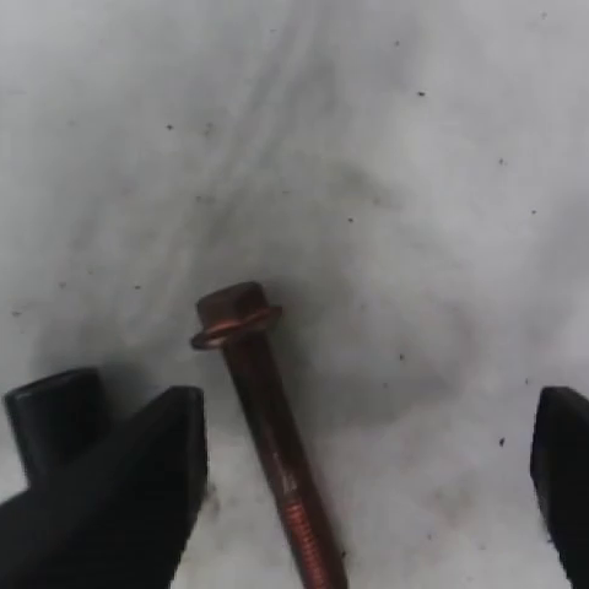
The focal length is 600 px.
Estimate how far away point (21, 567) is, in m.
0.060
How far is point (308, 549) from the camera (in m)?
0.135
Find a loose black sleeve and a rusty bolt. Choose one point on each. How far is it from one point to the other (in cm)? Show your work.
Loose black sleeve: at (53, 411), depth ~ 12.0 cm
Rusty bolt: at (264, 430), depth ~ 13.3 cm
Offset in the image plane ~ 4.0 cm
Depth offset = 13.3 - 12.0 = 1.3 cm
Straight-line distance = sqrt(offset in the image plane**2 + depth offset**2) = sqrt(4.0**2 + 1.3**2) = 4.2 cm
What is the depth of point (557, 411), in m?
0.107
